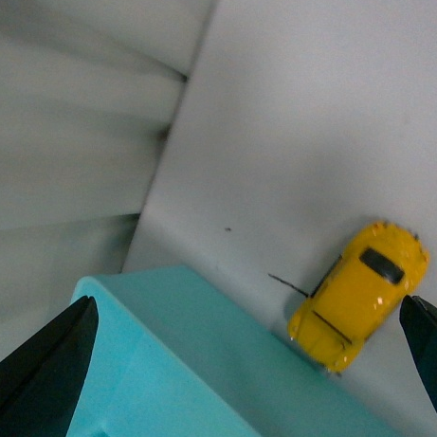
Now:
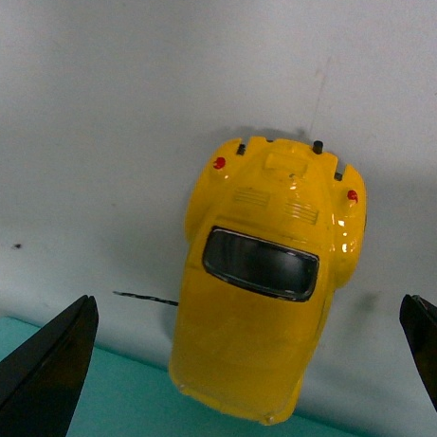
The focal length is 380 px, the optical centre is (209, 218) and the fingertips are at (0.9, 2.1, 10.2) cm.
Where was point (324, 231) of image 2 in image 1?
[410, 266]
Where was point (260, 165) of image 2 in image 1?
[392, 233]
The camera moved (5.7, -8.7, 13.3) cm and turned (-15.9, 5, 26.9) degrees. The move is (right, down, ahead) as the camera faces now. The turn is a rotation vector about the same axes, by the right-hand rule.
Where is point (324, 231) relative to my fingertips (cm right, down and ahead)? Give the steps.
In image 1: (410, 266)
Lens distortion: small
With the camera's turn undone = (410, 266) rotated by (15.9, -5, -26.9) degrees = (352, 75)
Disparity in y = 75 − 231 = -156 px
Pixels from centre = 75 − 218 = -143 px
Depth = (focal length × move down − pixels from centre × move ahead) ÷ disparity = (380 × (-8.7) − (-143) × 13.3) ÷ (-156) = (-3306 − (-1901.9)) ÷ (-156) = -1404.1 ÷ (-156) = 9.0 cm
Right of the camera = (x − centre x) × depth ÷ focal length = (324 − 209) × 9.0 ÷ 380 = 2.7 cm
Down from the camera = (y − centre y) × depth ÷ focal length = (231 − 218) × 9.0 ÷ 380 = 0.3 cm
Offset = (right, down, depth) − fingertips = (2.7, 0.3, 9.0) − (0.9, 2.1, 10.2) = (1.8, -1.8, -1.2) cm
Between the fingers? no
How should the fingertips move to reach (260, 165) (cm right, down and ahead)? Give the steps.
In image 1: (392, 233)
Lens distortion: small
With the camera's turn undone = (392, 233) rotated by (15.9, -5, -26.9) degrees = (325, 51)
Disparity in y = 51 − 165 = -114 px
Pixels from centre = 51 − 218 = -167 px
Depth = (focal length × move down − pixels from centre × move ahead) ÷ disparity = (380 × (-8.7) − (-167) × 13.3) ÷ (-114) = (-3306 − (-2221.1)) ÷ (-114) = -1084.9 ÷ (-114) = 9.5 cm
Right of the camera = (x − centre x) × depth ÷ focal length = (260 − 209) × 9.5 ÷ 380 = 1.3 cm
Down from the camera = (y − centre y) × depth ÷ focal length = (165 − 218) × 9.5 ÷ 380 = -1.3 cm
Offset = (right, down, depth) − fingertips = (1.3, -1.3, 9.5) − (0.9, 2.1, 10.2) = (0.4, -3.4, -0.7) cm
Between the fingers? no
